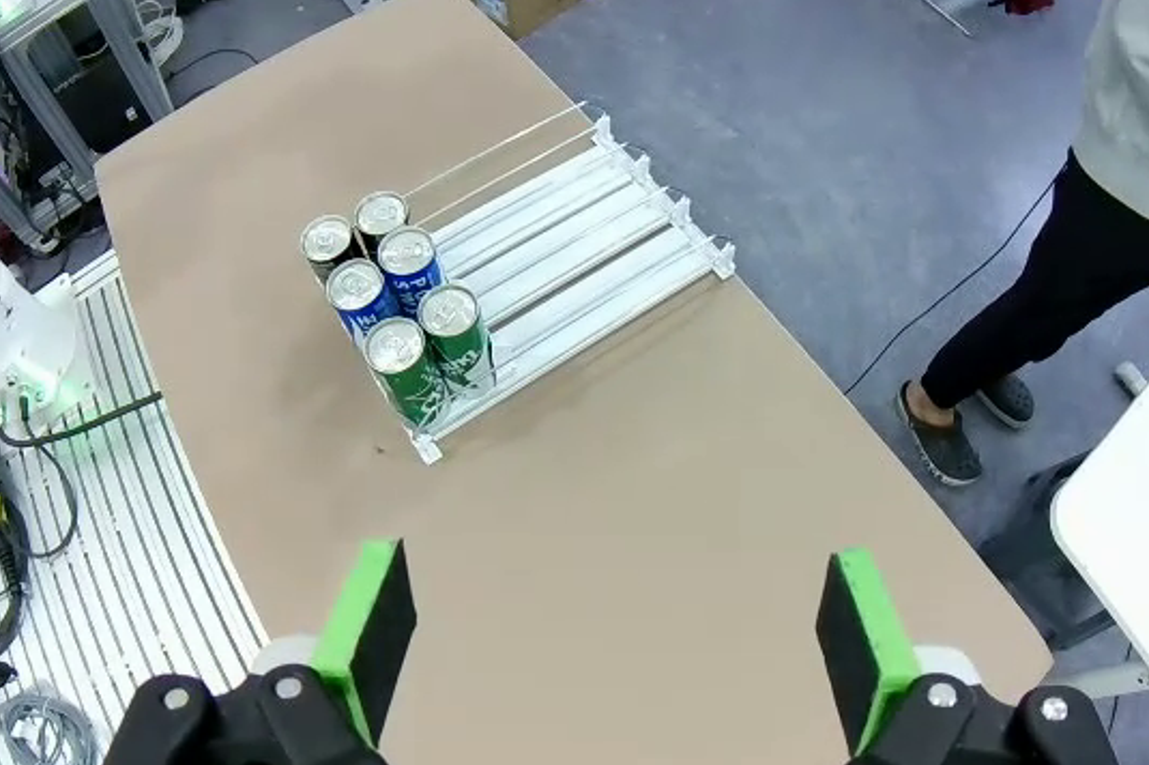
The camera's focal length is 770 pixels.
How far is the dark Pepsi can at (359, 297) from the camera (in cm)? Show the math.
Physical size ≈ 4.7 cm
Opposite edges: (338, 311), (383, 282)
Size in pixels = sqrt((383 - 338)^2 + (311 - 282)^2) = 54 px
Distance = focal length * physical size / size in pixels = 770 * 4.7 / 54 = 67.0 cm
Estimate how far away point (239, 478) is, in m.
0.716
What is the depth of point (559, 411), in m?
0.748
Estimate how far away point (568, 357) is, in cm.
77.2
